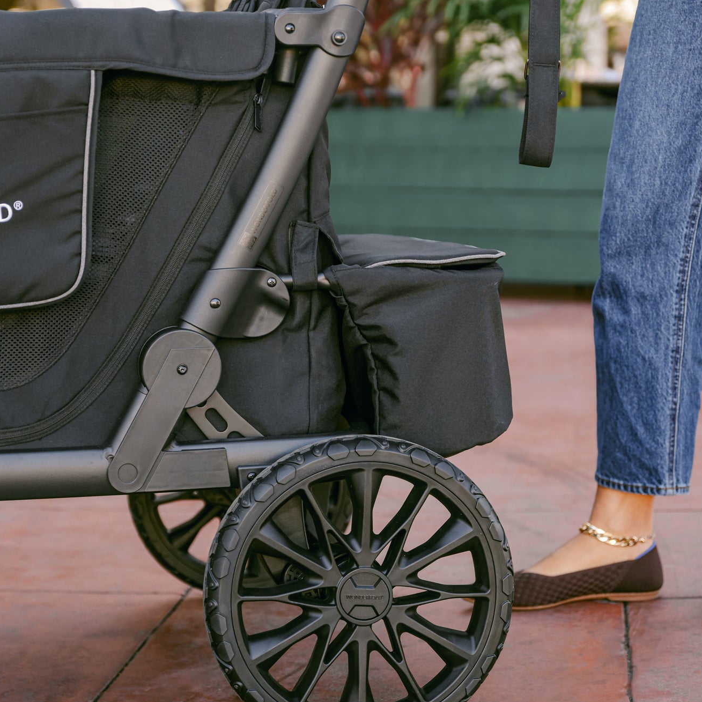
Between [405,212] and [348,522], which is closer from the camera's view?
[348,522]

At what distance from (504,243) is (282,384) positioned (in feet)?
13.0

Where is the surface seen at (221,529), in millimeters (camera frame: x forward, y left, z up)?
(1281, 154, -213)

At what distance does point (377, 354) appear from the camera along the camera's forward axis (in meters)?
1.33

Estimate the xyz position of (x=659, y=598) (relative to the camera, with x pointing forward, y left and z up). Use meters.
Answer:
(1.86, -0.54, -0.43)

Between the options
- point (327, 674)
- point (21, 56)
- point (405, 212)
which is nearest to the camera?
point (21, 56)

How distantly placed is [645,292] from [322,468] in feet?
2.53

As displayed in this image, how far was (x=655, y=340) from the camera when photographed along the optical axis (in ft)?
5.87

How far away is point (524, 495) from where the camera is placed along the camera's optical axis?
2.43m

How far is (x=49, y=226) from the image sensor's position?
48.8 inches

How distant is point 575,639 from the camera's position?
1710 mm

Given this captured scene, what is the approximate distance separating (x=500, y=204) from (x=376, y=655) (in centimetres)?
374

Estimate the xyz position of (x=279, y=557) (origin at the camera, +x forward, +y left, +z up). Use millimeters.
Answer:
(1312, 87, -253)

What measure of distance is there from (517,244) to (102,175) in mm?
4033

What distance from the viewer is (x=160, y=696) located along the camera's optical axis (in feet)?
4.98

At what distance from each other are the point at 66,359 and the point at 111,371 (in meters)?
0.05

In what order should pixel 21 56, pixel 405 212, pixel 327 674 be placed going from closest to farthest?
pixel 21 56 < pixel 327 674 < pixel 405 212

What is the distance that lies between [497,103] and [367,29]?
0.83m

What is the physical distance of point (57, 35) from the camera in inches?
48.2

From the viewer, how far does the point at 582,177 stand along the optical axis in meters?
4.95

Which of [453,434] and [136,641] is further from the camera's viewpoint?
[136,641]

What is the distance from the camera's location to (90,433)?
1.31 metres
